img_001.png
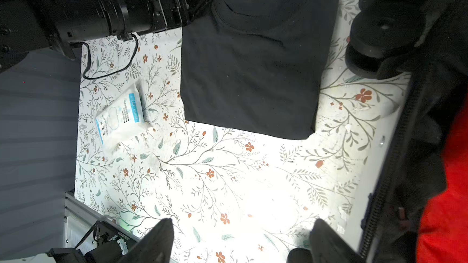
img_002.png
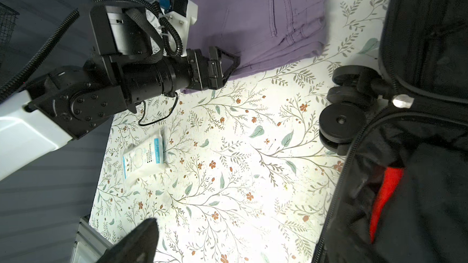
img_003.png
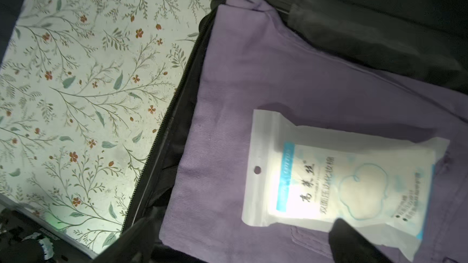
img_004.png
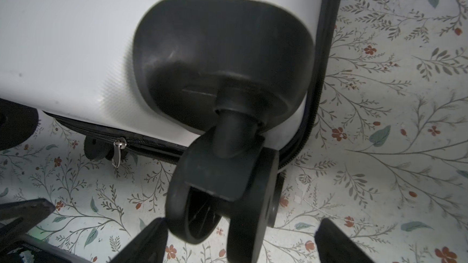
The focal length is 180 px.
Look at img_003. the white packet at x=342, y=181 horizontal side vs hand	Right
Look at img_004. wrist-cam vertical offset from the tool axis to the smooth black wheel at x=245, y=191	Up: 3cm
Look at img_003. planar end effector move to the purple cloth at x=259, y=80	Right: 2cm, then up: 4cm
